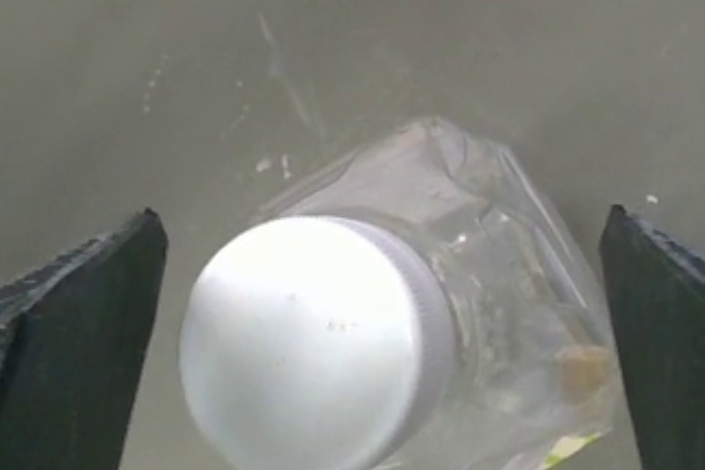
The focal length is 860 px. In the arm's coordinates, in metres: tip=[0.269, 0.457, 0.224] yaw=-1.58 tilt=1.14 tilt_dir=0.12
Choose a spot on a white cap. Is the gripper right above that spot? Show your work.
White cap: pixel (314, 357)
Going straight down, the gripper lands at: (383, 231)
Error right in the picture ≈ -0.003 m
Error up in the picture ≈ -0.021 m
Picture right, in the arm's axes = (cos(yaw), sin(yaw)) = (cos(-1.58), sin(-1.58)) = (-0.009, -1.000)
Picture up, in the arm's axes = (-sin(yaw), cos(yaw)) = (1.000, -0.009)
Move = error right × picture right + error up × picture up = -0.003 × (-0.009, -1.000) + (-0.021) × (1.000, -0.009) = (-0.021, 0.003) m
New position = tip + move = (0.269, 0.457) + (-0.021, 0.003) = (0.248, 0.460) m
Distance to move = √((-0.021)² + 0.003²) = 0.021 m
Lined up (within 0.02 m)? 0.021 ≥ 0.02, so no
